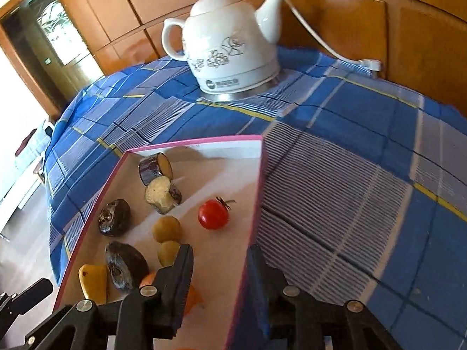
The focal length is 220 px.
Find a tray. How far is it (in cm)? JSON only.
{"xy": [224, 168], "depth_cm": 22.9}
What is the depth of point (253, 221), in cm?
15.6
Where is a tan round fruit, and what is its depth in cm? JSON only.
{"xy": [166, 229], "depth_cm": 18.4}
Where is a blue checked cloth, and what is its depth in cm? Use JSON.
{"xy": [385, 198], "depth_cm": 15.6}
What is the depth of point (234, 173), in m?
0.220
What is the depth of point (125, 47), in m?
0.762
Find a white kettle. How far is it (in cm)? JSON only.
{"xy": [230, 39], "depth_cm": 24.0}
